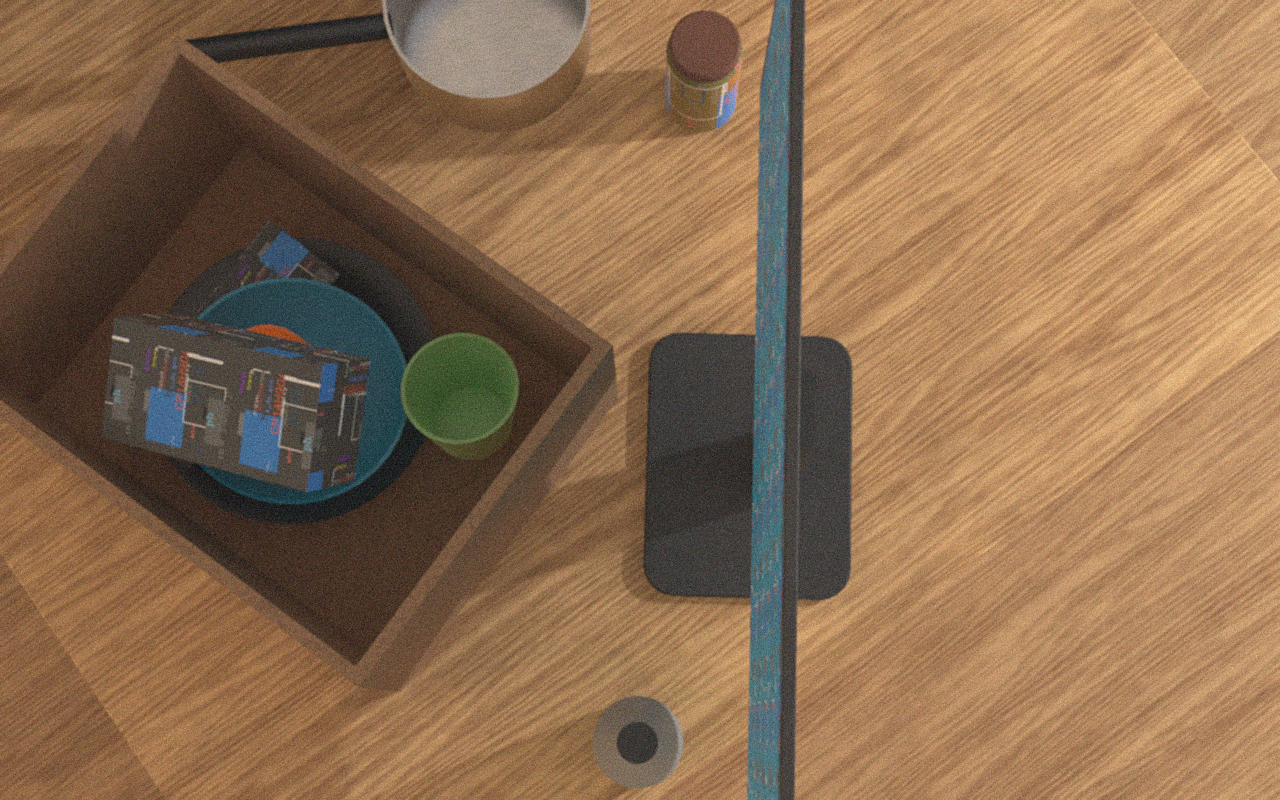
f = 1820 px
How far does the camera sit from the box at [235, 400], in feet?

4.2 feet

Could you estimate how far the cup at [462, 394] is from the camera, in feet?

4.8 feet

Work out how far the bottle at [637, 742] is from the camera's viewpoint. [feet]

4.3 feet

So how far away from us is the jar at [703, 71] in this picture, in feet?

4.7 feet

